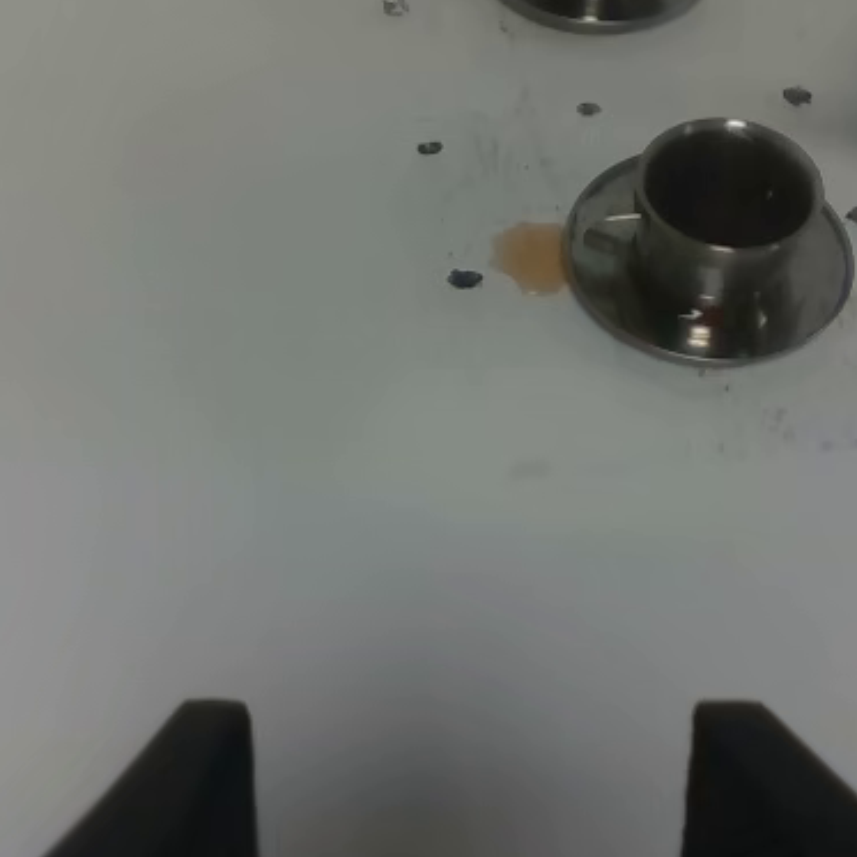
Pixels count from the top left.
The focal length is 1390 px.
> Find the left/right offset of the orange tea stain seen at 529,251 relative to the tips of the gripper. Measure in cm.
3 cm right
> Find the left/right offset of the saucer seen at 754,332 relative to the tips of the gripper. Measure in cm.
10 cm right
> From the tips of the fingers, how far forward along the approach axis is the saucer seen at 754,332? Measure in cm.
31 cm
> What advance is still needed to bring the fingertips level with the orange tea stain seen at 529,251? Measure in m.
0.34 m
